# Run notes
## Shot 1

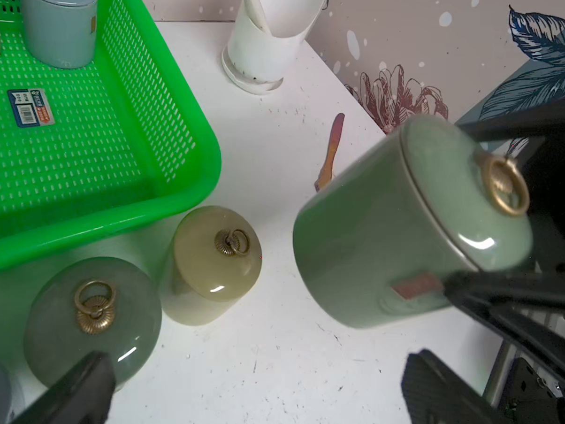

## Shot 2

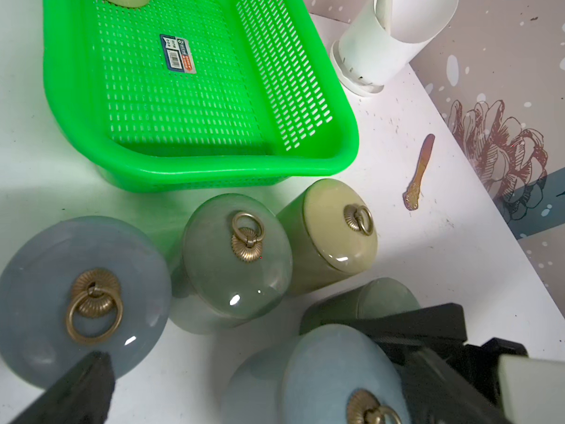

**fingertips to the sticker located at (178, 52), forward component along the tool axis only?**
13.5 in

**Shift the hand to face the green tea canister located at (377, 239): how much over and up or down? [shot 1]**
Right 1.9 in, then up 0.4 in

